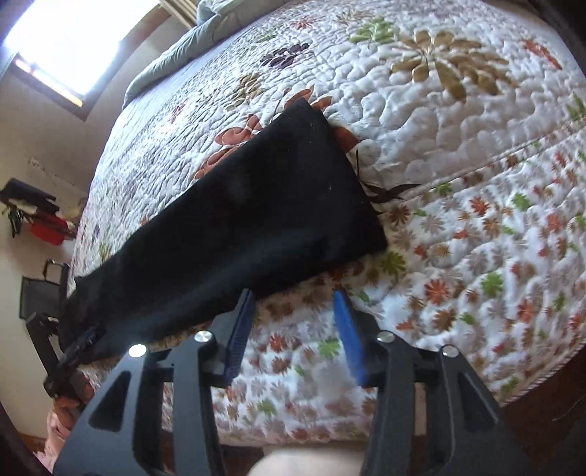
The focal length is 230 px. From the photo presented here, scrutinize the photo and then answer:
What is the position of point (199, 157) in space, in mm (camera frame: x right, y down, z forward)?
(-106, -94, 225)

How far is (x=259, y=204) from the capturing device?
0.153m

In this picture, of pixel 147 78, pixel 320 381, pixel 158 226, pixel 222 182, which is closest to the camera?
pixel 320 381

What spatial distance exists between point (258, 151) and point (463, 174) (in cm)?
14.1

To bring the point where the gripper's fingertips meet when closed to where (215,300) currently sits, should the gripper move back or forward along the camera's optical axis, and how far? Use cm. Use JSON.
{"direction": "forward", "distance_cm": 2.7}

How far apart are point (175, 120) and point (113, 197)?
27.0 centimetres

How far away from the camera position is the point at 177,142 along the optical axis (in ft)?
0.915

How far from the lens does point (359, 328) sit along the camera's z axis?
83 mm

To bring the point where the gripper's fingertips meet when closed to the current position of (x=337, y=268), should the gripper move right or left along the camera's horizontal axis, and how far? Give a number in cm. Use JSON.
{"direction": "right", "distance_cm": 2.4}

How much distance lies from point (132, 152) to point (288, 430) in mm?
748

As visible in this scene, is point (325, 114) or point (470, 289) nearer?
point (470, 289)

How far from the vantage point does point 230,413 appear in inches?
4.94

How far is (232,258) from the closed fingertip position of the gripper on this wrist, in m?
0.058

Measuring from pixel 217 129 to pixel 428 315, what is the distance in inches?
10.49

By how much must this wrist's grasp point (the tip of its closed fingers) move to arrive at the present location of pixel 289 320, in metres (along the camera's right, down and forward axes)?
(-0.004, 0.013, 0.006)

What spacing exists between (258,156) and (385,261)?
11.1cm

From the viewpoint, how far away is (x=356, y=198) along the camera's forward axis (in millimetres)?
123

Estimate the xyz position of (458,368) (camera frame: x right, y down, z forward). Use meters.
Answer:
(0.057, 0.044, 0.053)

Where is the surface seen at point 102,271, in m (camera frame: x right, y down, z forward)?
(-0.295, 0.046, 0.249)

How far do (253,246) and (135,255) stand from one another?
166mm

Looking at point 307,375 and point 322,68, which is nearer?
point 307,375

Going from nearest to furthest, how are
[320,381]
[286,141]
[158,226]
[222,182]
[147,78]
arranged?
[320,381]
[286,141]
[222,182]
[158,226]
[147,78]

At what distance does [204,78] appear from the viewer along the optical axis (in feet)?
1.283

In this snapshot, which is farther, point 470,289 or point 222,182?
point 222,182

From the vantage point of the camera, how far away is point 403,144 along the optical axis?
121 millimetres

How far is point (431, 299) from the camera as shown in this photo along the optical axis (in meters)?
0.096

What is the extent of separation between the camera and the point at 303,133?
0.140 metres
